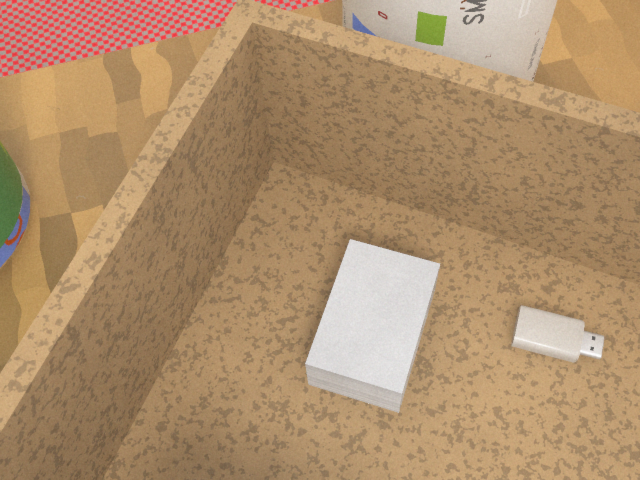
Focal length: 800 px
**What's the distance to the block located at [372, 325] from the camera position, in millimetres? No need to be exact. Reply in plain English.**
The block located at [372, 325] is at a depth of 245 millimeters.

**Going by depth from the camera, is point [257, 441] the nearer one relative to point [287, 218]? Answer yes or no.**
Yes.

**Work out how far the plug located at [555, 335] is from the camera's viewpoint. Answer in millimetres. No need to be exact. Reply in plain English.**
From the lens, the plug located at [555, 335] is about 254 millimeters away.

**What's the depth of point [176, 83] in this frame, in millimetres? No need to be exact. Reply in plain English.**
Looking through the camera, point [176, 83] is about 323 millimeters away.

**At what distance from the camera does point [491, 354] appear, in millimetres? No need to be exact. Reply in plain English.**
Point [491, 354] lies at roughly 259 millimeters from the camera.

**What's the camera's distance to point [609, 244], in millimetres? No need to be exact. Reply in plain English.**
The camera sees point [609, 244] at a depth of 257 millimeters.

**How far does the camera sit from point [321, 425], in millimetres? No need to be exact. Reply in plain English.**
The range from the camera to point [321, 425] is 250 millimeters.

